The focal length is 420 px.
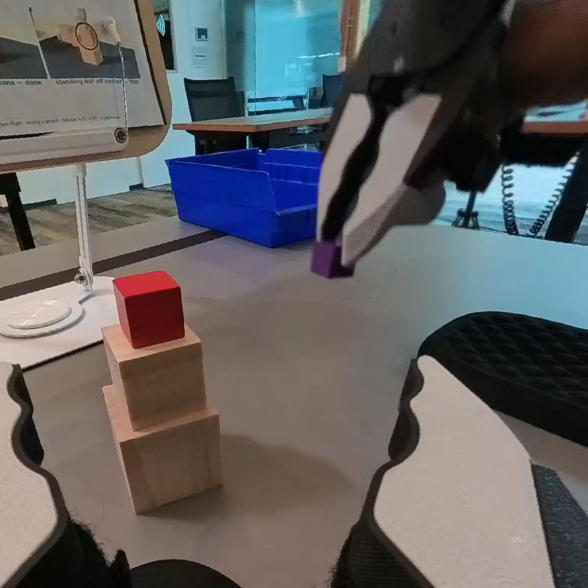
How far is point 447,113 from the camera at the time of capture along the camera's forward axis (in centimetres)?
23.7

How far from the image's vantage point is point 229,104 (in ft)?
10.873

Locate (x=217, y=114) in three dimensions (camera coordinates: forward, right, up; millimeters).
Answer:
(3220, -582, 1234)

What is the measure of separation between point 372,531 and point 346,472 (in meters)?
0.178

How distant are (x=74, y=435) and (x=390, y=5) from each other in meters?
0.312

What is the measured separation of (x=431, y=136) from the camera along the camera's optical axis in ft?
0.790

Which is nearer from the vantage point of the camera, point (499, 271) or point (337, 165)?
point (337, 165)

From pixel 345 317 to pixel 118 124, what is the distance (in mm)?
271

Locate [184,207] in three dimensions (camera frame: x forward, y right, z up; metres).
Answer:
(0.768, -0.200, 0.149)

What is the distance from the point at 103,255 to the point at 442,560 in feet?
2.056

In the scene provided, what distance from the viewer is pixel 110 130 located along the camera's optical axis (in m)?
0.363

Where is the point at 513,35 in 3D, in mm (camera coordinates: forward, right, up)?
(265, 105, 124)

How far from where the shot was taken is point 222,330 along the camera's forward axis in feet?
1.283

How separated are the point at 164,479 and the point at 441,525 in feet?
0.528

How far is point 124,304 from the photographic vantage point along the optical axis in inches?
6.60

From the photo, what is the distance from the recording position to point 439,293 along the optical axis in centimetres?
48.5

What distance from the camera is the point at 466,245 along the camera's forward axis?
25.53 inches

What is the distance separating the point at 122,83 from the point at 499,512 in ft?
1.395

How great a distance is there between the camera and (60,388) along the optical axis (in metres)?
0.289
